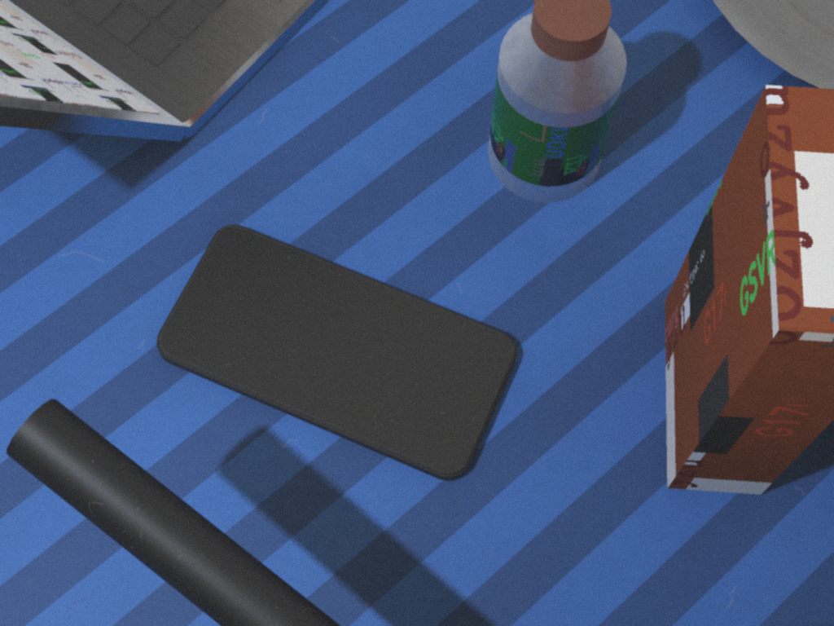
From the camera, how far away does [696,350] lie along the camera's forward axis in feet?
1.56

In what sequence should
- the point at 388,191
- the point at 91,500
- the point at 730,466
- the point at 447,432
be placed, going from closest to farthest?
the point at 91,500 < the point at 730,466 < the point at 447,432 < the point at 388,191

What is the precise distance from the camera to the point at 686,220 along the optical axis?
0.57m

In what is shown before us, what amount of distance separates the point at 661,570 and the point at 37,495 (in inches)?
10.09

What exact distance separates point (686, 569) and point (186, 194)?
0.897 ft

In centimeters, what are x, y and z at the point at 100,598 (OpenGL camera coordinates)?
(-12.6, -11.4, -49.7)

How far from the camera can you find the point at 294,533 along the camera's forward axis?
0.51 meters

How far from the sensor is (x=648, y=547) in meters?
0.51

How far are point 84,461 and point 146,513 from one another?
0.079ft

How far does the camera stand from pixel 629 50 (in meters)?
0.60

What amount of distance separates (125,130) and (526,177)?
17.5 centimetres

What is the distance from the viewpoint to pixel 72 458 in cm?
37.2

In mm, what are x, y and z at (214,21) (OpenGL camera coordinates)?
(-96, 138, -594)

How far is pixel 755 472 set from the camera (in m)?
0.49

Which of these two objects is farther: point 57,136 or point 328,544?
point 57,136

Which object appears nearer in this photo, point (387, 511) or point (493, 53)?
point (387, 511)

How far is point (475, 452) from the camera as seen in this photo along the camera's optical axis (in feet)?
1.70
